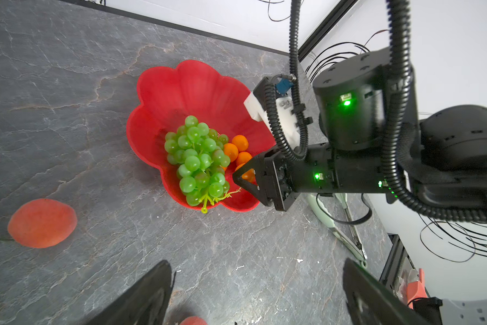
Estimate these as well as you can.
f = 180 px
> Would you need to slide right to line up with the red fruit bowl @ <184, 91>? Return a boolean.
false
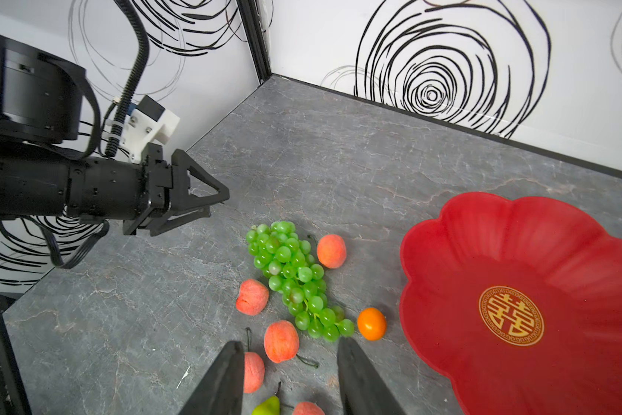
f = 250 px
> Would you need to slide right to line up with the orange @ <370, 321>? Return a boolean.
true
